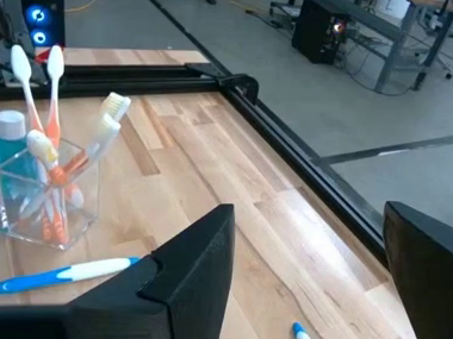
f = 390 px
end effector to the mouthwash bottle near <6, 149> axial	23cm.
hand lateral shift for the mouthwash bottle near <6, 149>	26cm left.
